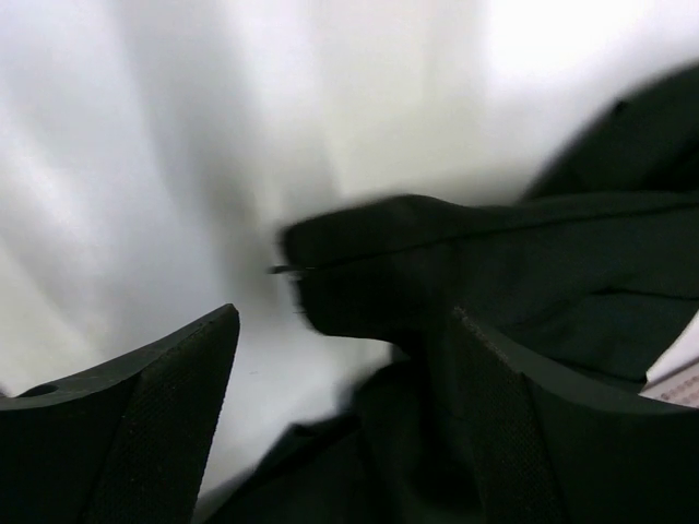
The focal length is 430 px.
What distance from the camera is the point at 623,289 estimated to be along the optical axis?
0.19 metres

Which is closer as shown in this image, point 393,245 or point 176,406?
point 176,406

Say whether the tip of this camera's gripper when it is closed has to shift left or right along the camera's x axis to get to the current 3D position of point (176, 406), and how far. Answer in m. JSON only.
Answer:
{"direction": "left", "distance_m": 0.037}

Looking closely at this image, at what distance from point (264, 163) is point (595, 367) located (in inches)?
7.31

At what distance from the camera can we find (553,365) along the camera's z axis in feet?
0.29

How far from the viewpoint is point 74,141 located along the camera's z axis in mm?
139

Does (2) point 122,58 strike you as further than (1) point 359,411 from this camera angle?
No

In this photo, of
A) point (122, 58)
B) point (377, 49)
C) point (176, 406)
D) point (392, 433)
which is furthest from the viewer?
point (392, 433)

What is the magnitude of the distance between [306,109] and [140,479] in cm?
12.9

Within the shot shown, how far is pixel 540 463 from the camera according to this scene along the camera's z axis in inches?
2.89

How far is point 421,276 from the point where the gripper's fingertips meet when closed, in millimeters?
37

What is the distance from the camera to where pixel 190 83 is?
5.60 inches

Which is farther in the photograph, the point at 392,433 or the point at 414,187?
the point at 392,433

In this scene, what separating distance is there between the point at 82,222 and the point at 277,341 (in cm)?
10.6

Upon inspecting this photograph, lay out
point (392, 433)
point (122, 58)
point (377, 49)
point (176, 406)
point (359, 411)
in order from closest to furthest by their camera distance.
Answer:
point (176, 406) < point (122, 58) < point (377, 49) < point (392, 433) < point (359, 411)

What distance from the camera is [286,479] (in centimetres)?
25.5

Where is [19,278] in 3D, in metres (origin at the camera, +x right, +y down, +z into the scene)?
(-0.125, 0.007, 0.156)

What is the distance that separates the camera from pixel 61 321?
6.72 inches

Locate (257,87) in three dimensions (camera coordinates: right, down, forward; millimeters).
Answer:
(-36, -61, 151)

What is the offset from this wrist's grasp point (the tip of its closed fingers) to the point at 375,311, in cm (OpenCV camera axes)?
(1.2, 0.3, 2.9)

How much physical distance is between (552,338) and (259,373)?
0.496 feet

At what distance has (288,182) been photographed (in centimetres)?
17.5

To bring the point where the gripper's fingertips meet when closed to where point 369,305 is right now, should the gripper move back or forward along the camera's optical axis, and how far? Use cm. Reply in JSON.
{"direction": "forward", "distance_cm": 2.7}

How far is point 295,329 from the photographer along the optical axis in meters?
0.22

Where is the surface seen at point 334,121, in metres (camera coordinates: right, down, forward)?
(-0.010, -0.054, 0.169)

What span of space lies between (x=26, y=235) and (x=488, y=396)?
0.525 feet

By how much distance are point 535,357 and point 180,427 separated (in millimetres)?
85
